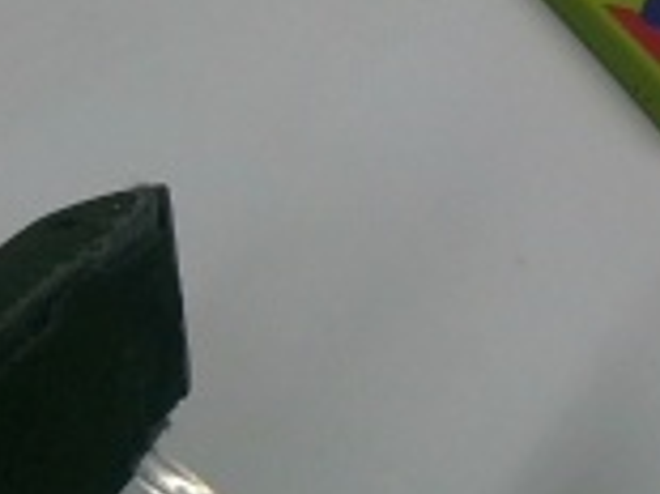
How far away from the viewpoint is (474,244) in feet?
0.715

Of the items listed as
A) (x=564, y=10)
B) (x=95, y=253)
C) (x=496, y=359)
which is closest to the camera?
(x=95, y=253)

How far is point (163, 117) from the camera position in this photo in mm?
245

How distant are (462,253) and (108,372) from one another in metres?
0.144

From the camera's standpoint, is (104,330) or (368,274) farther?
(368,274)

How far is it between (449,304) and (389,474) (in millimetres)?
41

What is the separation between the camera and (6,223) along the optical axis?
228 millimetres

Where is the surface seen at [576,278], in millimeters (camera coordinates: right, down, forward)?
(58, 8, 212)

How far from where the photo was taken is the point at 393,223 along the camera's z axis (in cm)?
22.3

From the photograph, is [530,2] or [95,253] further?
[530,2]

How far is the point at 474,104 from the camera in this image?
244mm

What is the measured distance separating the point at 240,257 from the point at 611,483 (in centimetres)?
9.5

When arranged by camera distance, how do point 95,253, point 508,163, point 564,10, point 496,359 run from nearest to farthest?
1. point 95,253
2. point 496,359
3. point 508,163
4. point 564,10

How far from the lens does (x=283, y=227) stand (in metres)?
0.223

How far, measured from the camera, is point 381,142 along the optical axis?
0.238m

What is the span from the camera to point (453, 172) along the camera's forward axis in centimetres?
23.1

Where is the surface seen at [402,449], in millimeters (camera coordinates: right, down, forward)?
(15, 40, 191)

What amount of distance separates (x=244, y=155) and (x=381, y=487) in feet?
0.298

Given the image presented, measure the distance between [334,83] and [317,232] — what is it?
4.9cm

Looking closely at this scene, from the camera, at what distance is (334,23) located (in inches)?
10.37

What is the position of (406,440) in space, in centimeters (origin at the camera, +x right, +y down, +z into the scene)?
(1.6, 3.9, 19.2)

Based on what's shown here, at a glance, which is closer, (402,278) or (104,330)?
(104,330)
